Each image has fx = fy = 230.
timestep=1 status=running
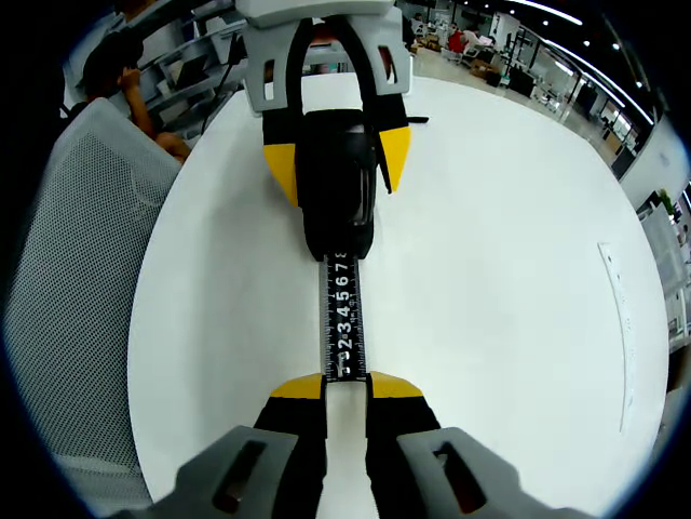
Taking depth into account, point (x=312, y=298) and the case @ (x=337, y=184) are 7.8 cm apart.
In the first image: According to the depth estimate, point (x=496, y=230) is 17.6 cm from the camera.
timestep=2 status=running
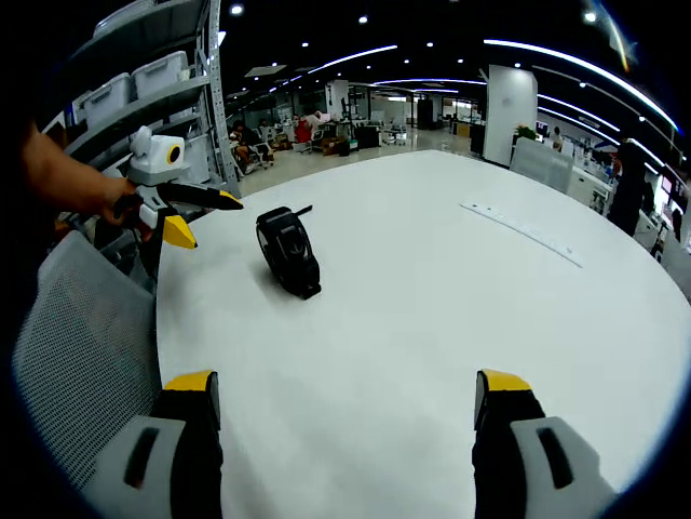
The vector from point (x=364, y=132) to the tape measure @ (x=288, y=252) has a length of 496.7 cm.
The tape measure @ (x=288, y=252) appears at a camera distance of 23.2 cm.
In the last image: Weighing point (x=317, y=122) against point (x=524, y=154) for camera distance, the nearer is point (x=524, y=154).
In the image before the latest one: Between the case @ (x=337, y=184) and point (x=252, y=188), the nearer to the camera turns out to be the case @ (x=337, y=184).
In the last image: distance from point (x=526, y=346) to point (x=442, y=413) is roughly 11.8 cm
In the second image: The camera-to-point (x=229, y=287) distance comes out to 27.9 cm.
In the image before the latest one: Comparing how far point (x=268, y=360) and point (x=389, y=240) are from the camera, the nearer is point (x=268, y=360).
